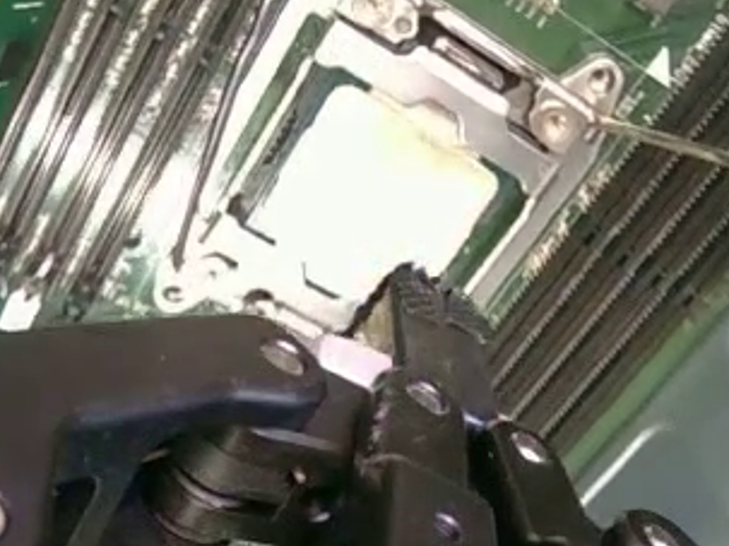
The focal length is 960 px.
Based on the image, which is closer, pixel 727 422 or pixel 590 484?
pixel 727 422

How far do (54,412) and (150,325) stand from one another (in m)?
0.023

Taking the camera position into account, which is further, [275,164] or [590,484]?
[590,484]

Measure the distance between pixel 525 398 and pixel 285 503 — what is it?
0.144m

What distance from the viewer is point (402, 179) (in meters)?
0.213

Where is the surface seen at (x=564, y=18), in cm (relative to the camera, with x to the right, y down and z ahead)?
(4.2, -5.3, 20.7)

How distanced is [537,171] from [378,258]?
1.57 inches

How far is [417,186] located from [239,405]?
11.9 cm

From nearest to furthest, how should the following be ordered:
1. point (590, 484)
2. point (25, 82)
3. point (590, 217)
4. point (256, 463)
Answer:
1. point (256, 463)
2. point (25, 82)
3. point (590, 217)
4. point (590, 484)

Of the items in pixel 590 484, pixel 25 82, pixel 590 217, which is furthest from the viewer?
pixel 590 484

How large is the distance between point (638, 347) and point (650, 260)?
0.024 metres

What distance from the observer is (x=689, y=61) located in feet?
0.695

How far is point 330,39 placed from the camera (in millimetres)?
202

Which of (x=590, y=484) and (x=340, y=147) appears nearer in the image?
(x=340, y=147)

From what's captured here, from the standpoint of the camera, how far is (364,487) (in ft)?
0.318

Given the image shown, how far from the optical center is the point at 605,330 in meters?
0.237

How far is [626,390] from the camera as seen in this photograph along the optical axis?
0.802 ft

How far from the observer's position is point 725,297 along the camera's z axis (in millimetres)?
234

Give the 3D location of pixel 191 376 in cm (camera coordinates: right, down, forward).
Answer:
(-1.8, 1.1, 10.0)

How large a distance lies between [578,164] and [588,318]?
0.039 metres

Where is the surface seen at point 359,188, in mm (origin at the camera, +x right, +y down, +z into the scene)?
(-1, -18, 213)

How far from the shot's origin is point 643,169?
8.67 inches

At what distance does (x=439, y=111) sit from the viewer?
20.9cm
